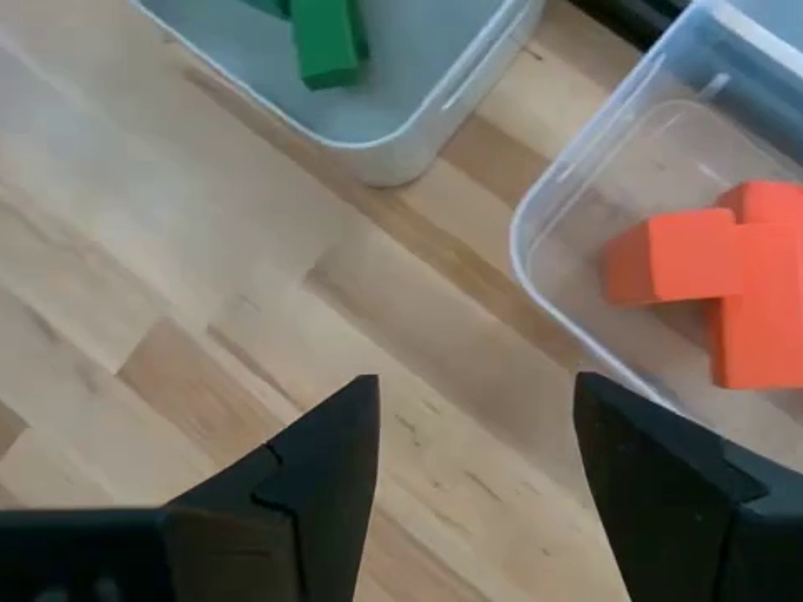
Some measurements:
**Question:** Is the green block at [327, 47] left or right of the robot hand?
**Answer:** Left.

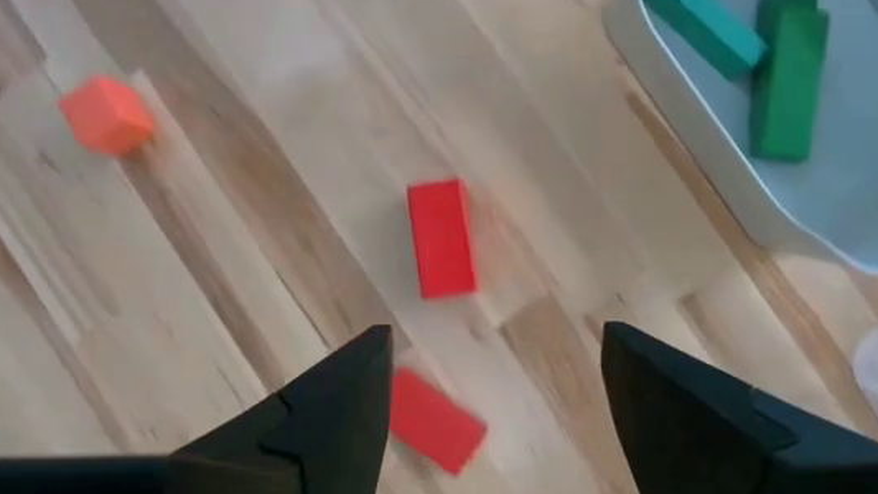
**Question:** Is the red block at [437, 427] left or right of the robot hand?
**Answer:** Left.

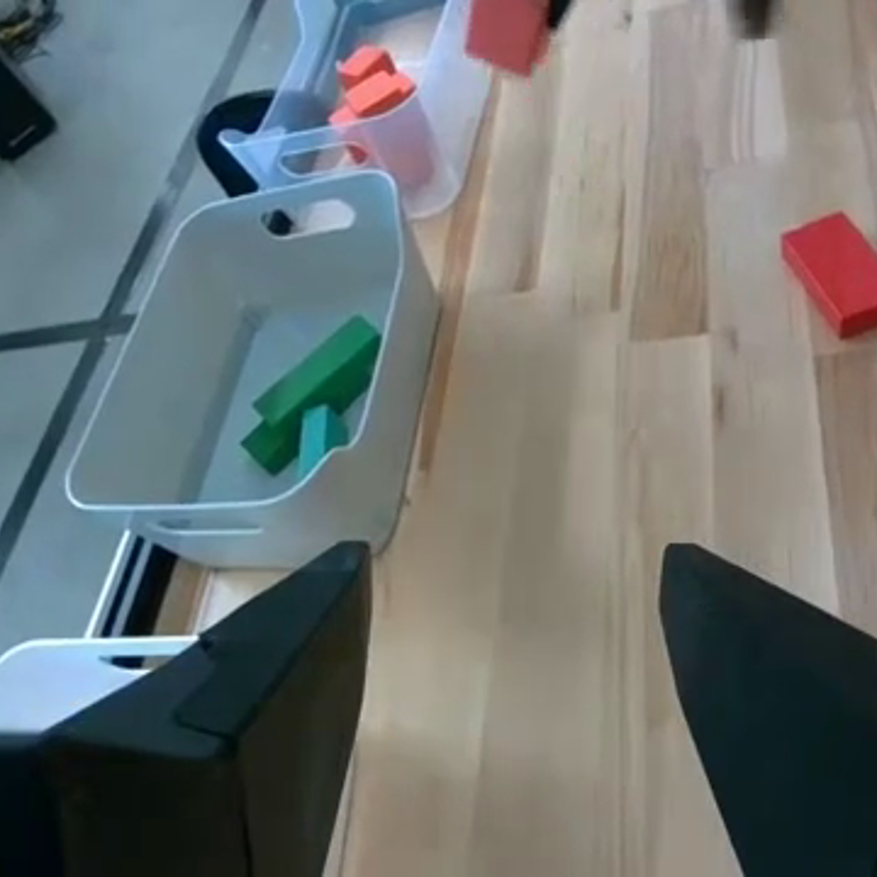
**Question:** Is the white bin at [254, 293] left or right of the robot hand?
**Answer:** Left.

